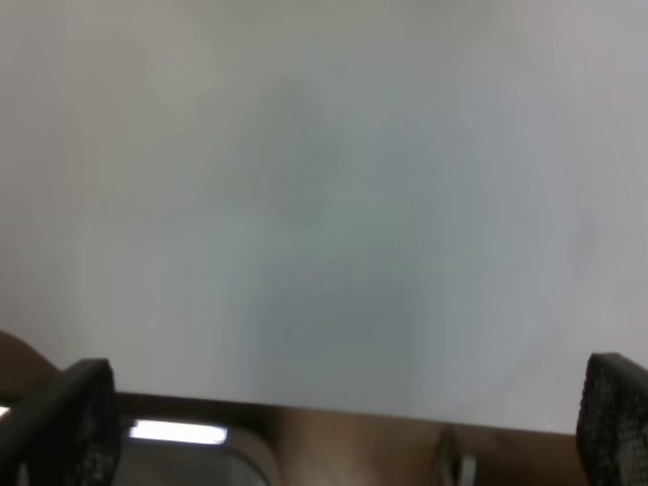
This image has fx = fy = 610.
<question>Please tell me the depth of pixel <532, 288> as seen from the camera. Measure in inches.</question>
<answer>Approximately 11.2 inches</answer>
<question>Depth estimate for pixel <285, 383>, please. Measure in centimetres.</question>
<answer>Approximately 28.0 centimetres</answer>
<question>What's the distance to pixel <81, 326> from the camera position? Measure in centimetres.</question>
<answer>Approximately 27.9 centimetres</answer>
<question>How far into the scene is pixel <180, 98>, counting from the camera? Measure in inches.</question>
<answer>Approximately 11.3 inches</answer>
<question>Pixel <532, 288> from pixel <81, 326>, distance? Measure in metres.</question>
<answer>Approximately 0.205 metres</answer>
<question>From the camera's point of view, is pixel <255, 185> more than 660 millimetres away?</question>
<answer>No</answer>
